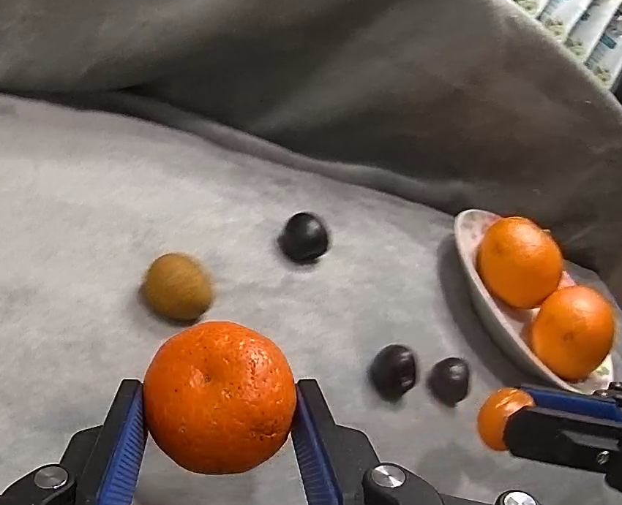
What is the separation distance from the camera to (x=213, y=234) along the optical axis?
230 millimetres

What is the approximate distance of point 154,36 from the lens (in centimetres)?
23.6

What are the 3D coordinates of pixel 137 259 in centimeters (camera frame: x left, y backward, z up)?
(7.8, -19.4, -0.3)

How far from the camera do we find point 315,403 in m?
0.109

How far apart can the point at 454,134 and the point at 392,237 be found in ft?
0.376

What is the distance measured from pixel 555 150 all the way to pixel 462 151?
0.376 feet

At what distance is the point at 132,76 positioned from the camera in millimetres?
256

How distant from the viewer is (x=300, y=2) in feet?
0.818

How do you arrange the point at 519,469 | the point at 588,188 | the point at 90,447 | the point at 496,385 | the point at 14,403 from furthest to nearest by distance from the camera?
1. the point at 588,188
2. the point at 496,385
3. the point at 519,469
4. the point at 14,403
5. the point at 90,447

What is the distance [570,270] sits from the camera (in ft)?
1.583

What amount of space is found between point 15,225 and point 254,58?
0.186 metres

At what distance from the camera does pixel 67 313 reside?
156 millimetres

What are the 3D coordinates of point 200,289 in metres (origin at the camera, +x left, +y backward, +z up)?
(0.045, -0.178, -0.015)

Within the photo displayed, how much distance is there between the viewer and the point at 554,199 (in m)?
0.438

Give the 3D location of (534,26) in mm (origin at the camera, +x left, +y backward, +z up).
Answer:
(-193, -305, 183)

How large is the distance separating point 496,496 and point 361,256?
163 mm

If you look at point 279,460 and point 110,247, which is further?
point 110,247

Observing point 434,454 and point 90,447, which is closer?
point 90,447

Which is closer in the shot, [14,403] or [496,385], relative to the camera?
[14,403]

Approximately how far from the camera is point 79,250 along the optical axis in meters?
0.180

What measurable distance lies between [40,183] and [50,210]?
22 millimetres

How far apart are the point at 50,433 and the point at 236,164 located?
0.210 metres

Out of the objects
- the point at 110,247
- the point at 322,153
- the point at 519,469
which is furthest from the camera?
the point at 322,153
